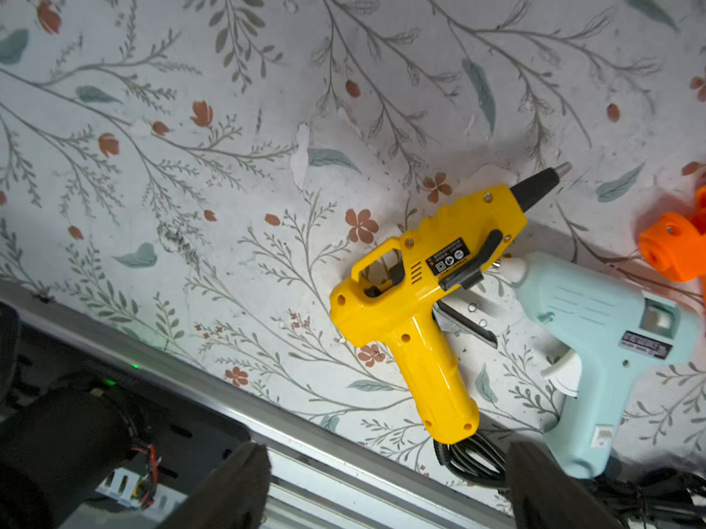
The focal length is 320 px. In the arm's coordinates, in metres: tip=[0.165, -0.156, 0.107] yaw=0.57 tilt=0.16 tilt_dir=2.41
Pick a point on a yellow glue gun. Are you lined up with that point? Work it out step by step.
Yellow glue gun: pixel (397, 314)
Going straight down, the gripper lands at: (402, 339)
Gap right in the picture ≈ -0.002 m
Gap up in the picture ≈ 0.013 m
Picture right, in the arm's axes = (cos(yaw), sin(yaw)) = (cos(0.57), sin(0.57)) = (0.842, 0.540)
Picture up, in the arm's axes = (-sin(yaw), cos(yaw)) = (-0.540, 0.842)
Move = gap right × picture right + gap up × picture up = -0.002 × (0.842, 0.540) + 0.013 × (-0.540, 0.842) = (-0.009, 0.010) m
Goal = tip + move = (0.165, -0.156) + (-0.009, 0.010) = (0.156, -0.146) m
Distance to move = √((-0.009)² + 0.010²) = 0.013 m
Lined up (within 0.02 m)? 0.013 < 0.02, so yes
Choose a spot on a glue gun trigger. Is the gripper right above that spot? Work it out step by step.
Glue gun trigger: pixel (453, 322)
Going straight down, the gripper lands at: (402, 339)
Gap right in the picture ≈ 0.029 m
Gap up in the picture ≈ -0.002 m
Picture right, in the arm's axes = (cos(yaw), sin(yaw)) = (cos(0.57), sin(0.57)) = (0.842, 0.540)
Picture up, in the arm's axes = (-sin(yaw), cos(yaw)) = (-0.540, 0.842)
Move = gap right × picture right + gap up × picture up = 0.029 × (0.842, 0.540) + (-0.002) × (-0.540, 0.842) = (0.025, 0.014) m
Goal = tip + move = (0.165, -0.156) + (0.025, 0.014) = (0.190, -0.142) m
Distance to move = √(0.025² + 0.014²) = 0.029 m
Lined up (within 0.02 m)? 0.029 ≥ 0.02, so no
